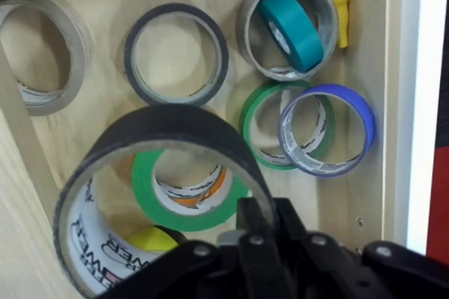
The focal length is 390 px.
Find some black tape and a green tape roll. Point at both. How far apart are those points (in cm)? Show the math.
Black tape: at (198, 97), depth ≈ 37.0 cm
Green tape roll: at (319, 142), depth ≈ 39.8 cm
Offset across the image ≈ 12.9 cm
Depth offset = 39.8 - 37.0 = 2.8 cm
Distance = √(offset across the image² + depth offset²) = √(12.9² + 2.8²) = 13.2 cm
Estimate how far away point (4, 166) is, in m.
0.248
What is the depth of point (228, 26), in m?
0.366
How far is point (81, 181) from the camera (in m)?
0.152
